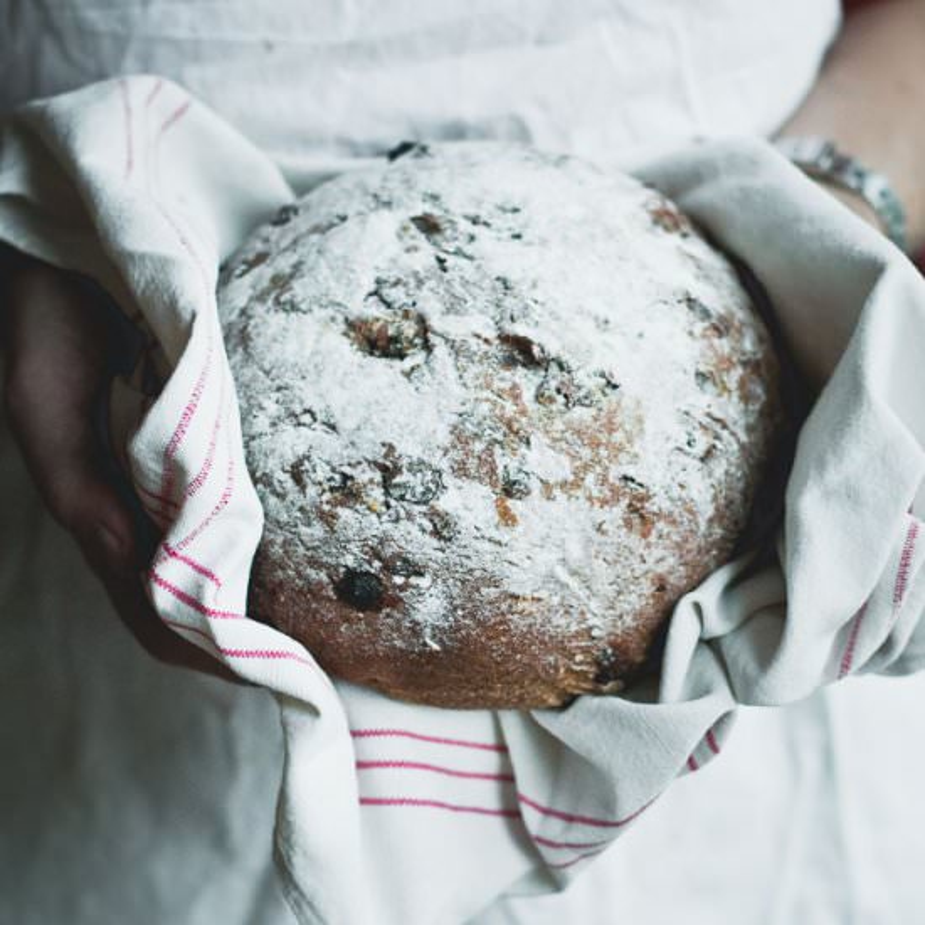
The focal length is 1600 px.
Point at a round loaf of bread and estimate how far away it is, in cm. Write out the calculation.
Location: (491, 421)
Edges: (486, 143), (496, 703)
Span in pixels = √((496 − 486)² + (703 − 143)²) = 560 px
True span ≈ 19.0 cm
Distance = focal length × true span / span in pixels = 1600 × 19.0 / 560 = 54.3 cm
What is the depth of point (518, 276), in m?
0.552
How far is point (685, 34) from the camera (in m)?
0.708
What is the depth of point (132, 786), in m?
0.691
